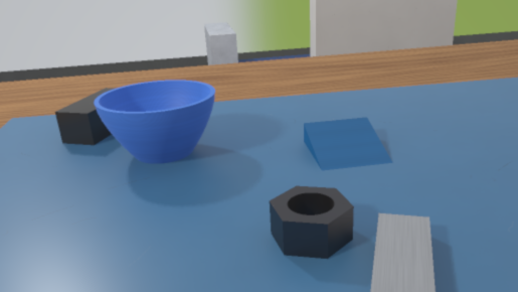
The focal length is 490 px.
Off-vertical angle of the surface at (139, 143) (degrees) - 28 deg
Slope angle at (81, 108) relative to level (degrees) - 1 deg
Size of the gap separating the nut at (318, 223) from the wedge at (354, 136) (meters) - 0.065 meters
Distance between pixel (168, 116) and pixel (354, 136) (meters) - 0.138 meters
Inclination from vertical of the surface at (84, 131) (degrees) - 0 deg
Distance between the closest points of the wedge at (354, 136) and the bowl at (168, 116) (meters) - 0.071 meters
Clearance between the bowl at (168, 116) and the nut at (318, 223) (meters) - 0.106 meters
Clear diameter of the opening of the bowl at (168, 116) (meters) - 0.081 meters
